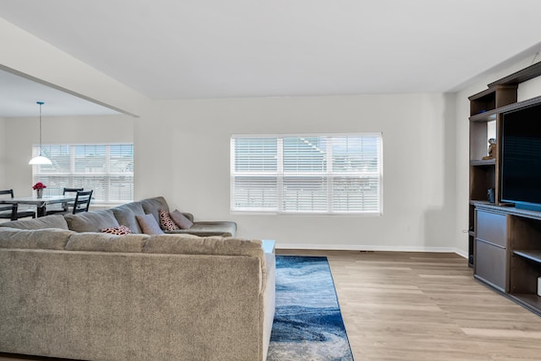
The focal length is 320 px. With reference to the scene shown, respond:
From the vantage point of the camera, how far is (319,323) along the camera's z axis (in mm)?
2733

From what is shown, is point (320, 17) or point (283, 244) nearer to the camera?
point (320, 17)

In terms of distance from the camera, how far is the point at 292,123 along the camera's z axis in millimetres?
5357

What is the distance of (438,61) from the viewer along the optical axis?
12.2ft

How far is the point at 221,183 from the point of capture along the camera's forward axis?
545 cm

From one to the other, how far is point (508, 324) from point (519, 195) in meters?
1.34

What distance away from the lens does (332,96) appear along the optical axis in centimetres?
530

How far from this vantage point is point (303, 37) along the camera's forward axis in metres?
2.98

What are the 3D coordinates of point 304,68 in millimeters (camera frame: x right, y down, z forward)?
(397, -1326, 3852)

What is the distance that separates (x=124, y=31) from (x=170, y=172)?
2.98 meters

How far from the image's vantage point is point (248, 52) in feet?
10.8

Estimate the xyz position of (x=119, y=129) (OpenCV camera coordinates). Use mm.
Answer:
(-3234, -1088, 6811)

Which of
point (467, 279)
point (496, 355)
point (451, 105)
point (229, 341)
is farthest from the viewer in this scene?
point (451, 105)

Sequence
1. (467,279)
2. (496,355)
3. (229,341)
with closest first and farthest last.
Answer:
1. (229,341)
2. (496,355)
3. (467,279)

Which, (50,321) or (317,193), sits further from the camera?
(317,193)

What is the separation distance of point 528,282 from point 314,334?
2.42 m

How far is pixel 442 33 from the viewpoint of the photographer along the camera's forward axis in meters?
2.94

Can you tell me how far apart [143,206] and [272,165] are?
2149mm

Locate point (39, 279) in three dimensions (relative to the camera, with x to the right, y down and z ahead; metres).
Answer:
(-1.47, 0.62, 2.00)

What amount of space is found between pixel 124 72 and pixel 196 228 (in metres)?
2.31

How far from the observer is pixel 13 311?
79.3 inches

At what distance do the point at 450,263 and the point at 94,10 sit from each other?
16.5 feet

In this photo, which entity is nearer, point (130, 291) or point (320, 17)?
point (130, 291)
